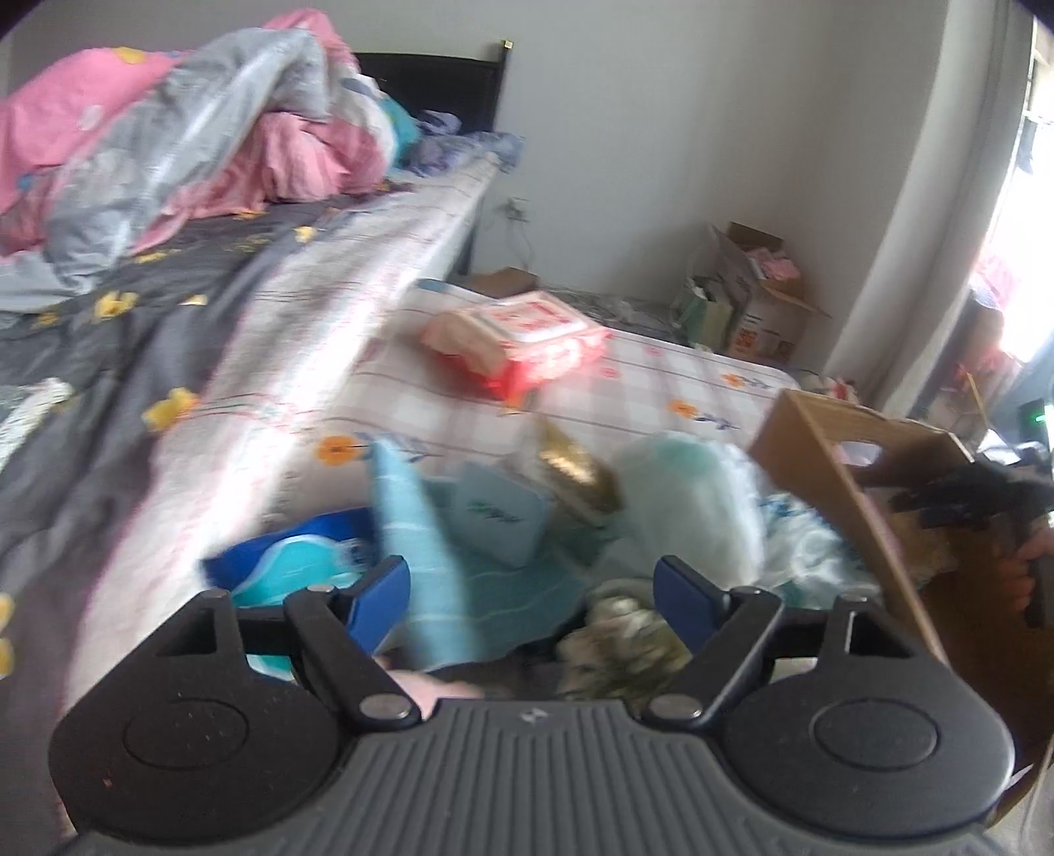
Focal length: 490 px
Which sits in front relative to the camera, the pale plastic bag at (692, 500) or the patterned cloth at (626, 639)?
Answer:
the patterned cloth
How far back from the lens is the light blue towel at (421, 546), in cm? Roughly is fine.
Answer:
28 centimetres
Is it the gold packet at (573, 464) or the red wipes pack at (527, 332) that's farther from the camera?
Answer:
the red wipes pack
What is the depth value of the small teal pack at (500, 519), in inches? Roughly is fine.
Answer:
12 inches
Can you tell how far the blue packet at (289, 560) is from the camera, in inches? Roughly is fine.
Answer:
9 inches
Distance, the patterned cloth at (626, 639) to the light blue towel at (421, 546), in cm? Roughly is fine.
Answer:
13 centimetres
